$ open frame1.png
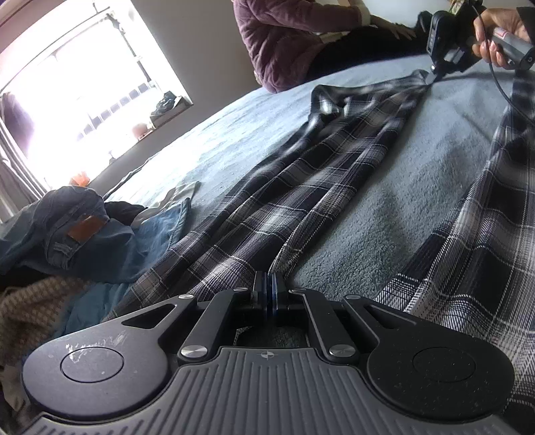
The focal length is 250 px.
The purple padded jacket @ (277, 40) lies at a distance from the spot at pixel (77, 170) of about one hundred ninety-seven centimetres.
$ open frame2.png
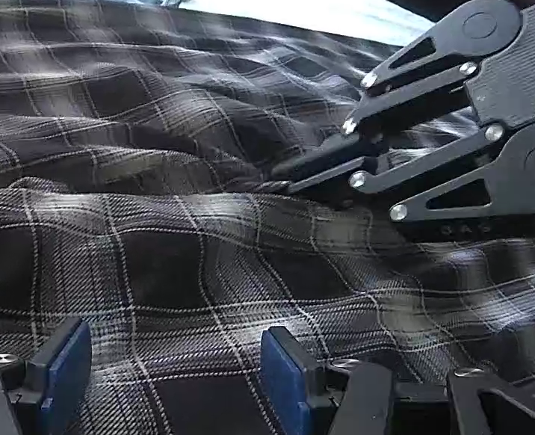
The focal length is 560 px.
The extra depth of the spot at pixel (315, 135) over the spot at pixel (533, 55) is twelve centimetres.
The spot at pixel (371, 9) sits eighty-two centimetres from the camera.
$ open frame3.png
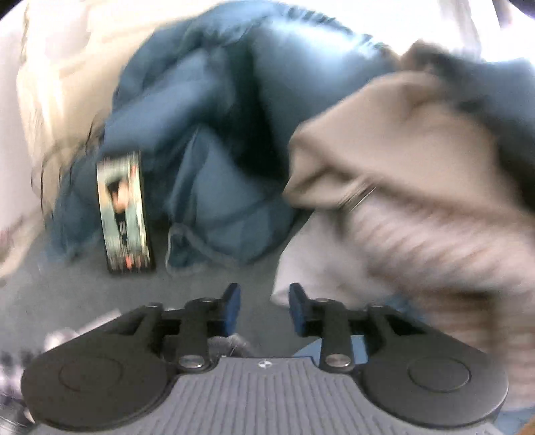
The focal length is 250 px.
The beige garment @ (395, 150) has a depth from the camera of seventeen centimetres.
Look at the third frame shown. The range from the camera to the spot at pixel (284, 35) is twenty-seven centimetres.
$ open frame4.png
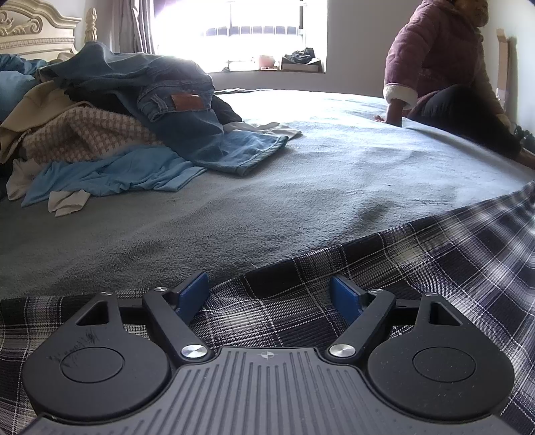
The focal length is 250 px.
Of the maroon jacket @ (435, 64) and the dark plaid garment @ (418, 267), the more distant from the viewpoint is the maroon jacket.
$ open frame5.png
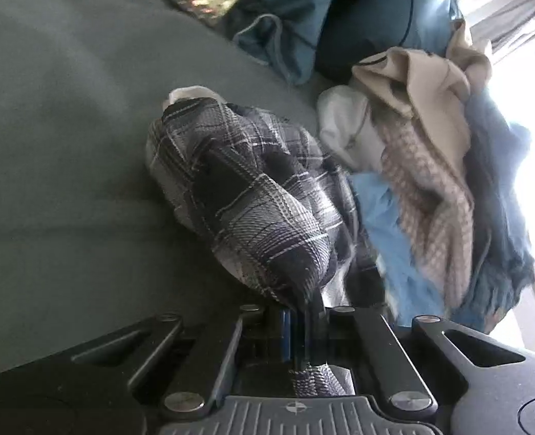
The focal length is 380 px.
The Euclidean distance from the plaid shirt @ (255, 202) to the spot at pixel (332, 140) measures thirty-four centimetres.
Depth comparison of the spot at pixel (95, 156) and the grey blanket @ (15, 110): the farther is the spot at pixel (95, 156).
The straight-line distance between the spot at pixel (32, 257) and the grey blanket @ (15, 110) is seven centimetres.
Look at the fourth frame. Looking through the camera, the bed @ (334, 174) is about twenty-nine centimetres away.
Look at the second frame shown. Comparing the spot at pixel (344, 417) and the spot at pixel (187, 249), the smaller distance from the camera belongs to the spot at pixel (344, 417).
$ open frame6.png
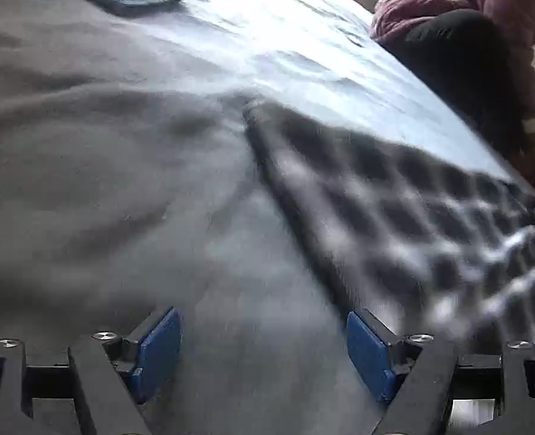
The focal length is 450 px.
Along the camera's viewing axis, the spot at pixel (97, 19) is thirty-three centimetres out.
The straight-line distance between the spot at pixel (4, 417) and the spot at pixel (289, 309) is fifteen centimetres.
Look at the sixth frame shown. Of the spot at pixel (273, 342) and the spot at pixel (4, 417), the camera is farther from the spot at pixel (273, 342).
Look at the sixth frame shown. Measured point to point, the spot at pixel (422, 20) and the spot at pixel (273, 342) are ninety-six centimetres apart.
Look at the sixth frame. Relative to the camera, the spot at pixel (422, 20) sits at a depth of ninety-two centimetres.
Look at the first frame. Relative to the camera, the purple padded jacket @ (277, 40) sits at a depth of seventy-seven centimetres.
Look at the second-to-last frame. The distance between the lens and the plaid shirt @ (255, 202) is thirteen centimetres.
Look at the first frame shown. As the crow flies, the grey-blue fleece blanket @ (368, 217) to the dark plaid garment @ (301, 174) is ten centimetres.
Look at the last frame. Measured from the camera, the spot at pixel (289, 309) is twenty centimetres away.
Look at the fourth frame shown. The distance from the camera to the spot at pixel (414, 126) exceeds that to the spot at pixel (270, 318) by forty-nine centimetres.
